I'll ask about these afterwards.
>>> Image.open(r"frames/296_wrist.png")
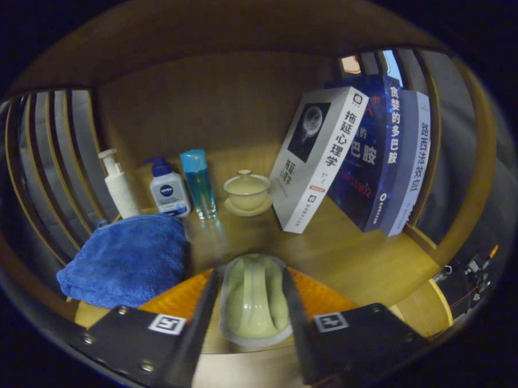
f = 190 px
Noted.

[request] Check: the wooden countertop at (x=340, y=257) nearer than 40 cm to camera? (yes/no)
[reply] yes
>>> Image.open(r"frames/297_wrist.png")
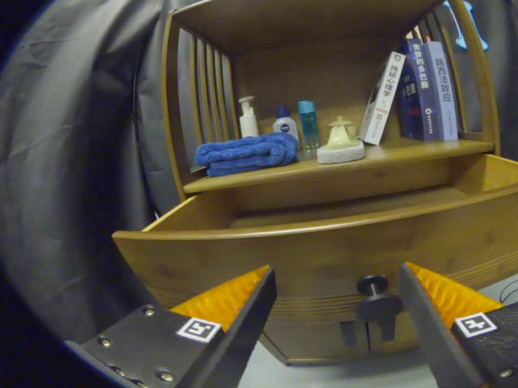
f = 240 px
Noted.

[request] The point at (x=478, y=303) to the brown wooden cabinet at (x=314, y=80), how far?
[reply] I get 69.0 cm.
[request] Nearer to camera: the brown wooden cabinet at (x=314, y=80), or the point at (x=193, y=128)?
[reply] That would be the brown wooden cabinet at (x=314, y=80).
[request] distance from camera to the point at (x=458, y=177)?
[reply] 35.6 cm.
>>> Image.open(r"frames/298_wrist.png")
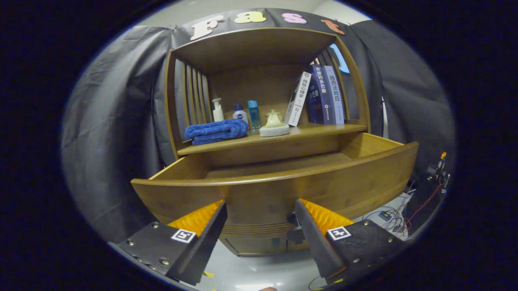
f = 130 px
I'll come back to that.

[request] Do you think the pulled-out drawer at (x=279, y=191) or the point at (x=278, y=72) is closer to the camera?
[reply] Going with the pulled-out drawer at (x=279, y=191).
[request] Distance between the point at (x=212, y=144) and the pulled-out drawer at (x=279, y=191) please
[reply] Around 25.9 cm, point to point.
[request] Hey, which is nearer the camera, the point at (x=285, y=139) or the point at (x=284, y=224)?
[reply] It looks like the point at (x=284, y=224) is nearer.
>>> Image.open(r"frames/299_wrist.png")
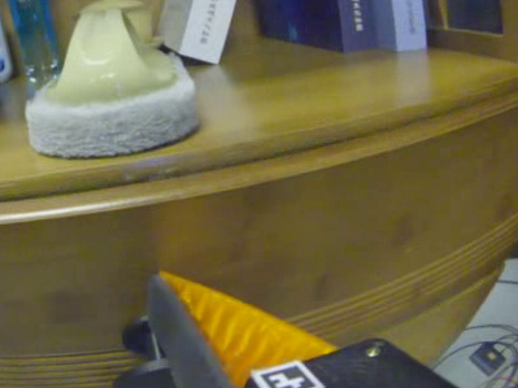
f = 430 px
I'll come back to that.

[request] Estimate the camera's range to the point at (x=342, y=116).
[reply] Around 18.0 cm.
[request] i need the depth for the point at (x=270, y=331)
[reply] That's 12.0 cm.
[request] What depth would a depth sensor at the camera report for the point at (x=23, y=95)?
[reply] Roughly 27.9 cm.
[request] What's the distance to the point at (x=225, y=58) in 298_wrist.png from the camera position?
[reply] Maybe 43.7 cm.
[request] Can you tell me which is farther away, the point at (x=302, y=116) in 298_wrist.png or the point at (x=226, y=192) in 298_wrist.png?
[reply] The point at (x=302, y=116) in 298_wrist.png is further away.
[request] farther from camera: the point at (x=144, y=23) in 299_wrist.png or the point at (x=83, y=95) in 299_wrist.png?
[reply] The point at (x=144, y=23) in 299_wrist.png is more distant.
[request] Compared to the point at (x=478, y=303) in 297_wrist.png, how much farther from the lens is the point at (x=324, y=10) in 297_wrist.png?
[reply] That's about 31.1 cm.
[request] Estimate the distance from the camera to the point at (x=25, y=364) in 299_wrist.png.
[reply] About 15.6 cm from the camera.
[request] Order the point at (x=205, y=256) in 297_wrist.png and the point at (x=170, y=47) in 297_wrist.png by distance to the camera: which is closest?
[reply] Closer: the point at (x=205, y=256) in 297_wrist.png
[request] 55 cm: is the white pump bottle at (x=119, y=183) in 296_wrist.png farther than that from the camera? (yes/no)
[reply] no
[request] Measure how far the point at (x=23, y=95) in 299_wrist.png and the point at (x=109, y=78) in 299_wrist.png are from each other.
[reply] About 18.3 cm apart.
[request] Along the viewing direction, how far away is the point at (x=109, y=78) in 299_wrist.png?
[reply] It's about 14.7 cm away.
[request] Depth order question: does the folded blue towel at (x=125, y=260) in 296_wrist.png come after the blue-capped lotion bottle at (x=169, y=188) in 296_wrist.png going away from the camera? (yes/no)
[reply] no
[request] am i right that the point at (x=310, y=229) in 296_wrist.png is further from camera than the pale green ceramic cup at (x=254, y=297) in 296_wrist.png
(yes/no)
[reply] yes
